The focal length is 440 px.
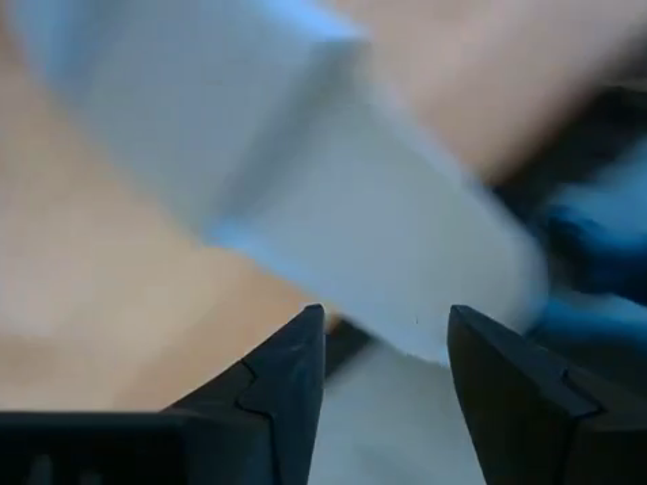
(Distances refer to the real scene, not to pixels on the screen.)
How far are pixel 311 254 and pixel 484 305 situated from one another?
0.09m

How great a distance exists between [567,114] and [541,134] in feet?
0.05

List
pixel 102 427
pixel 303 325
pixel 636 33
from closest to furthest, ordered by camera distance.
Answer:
pixel 102 427 < pixel 303 325 < pixel 636 33

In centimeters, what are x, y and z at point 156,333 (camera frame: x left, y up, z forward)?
(8.7, -4.8, 22.9)

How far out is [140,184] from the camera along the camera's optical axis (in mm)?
215

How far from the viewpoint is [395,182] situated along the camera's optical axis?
0.701 ft

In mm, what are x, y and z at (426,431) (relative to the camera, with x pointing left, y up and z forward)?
(-58, -107, 244)

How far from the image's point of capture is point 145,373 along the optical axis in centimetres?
23.4

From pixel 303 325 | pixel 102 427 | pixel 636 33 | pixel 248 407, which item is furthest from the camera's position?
pixel 636 33

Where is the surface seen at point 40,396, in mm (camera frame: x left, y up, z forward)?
(153, -83, 237)

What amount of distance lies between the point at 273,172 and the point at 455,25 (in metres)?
0.11

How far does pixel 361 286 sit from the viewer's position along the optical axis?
0.735ft

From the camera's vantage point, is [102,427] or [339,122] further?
[339,122]

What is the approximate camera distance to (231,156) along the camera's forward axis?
212 millimetres

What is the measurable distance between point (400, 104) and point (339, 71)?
32 millimetres

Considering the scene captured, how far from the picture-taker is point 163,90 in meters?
0.21

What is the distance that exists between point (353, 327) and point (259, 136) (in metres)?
0.11

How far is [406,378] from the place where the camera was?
237 mm

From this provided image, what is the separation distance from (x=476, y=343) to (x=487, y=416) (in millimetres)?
14

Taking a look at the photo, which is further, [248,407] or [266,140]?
[266,140]

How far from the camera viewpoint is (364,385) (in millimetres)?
237

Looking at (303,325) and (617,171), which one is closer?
(303,325)

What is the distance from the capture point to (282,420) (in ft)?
0.21
